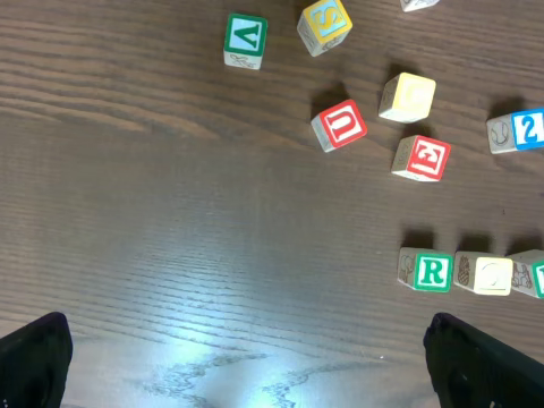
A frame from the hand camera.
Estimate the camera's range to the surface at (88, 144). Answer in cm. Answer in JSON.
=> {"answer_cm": 29.8}
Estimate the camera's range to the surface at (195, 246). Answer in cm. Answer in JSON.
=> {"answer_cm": 31.0}
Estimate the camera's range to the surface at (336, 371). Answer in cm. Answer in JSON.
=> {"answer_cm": 32.7}
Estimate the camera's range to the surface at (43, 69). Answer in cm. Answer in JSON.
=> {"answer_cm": 29.3}
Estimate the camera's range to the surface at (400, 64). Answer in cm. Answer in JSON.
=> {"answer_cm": 32.3}
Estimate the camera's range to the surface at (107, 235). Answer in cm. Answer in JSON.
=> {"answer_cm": 30.2}
